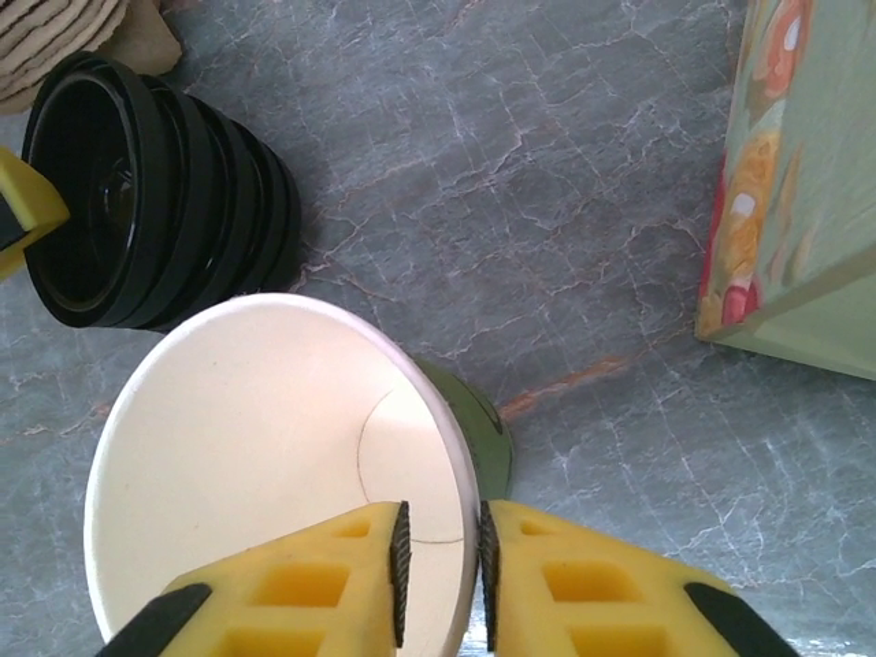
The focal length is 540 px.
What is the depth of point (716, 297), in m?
0.159
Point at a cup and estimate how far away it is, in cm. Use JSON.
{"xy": [152, 192], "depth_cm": 16.2}
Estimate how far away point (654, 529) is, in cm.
18.2
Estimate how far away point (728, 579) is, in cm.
17.5
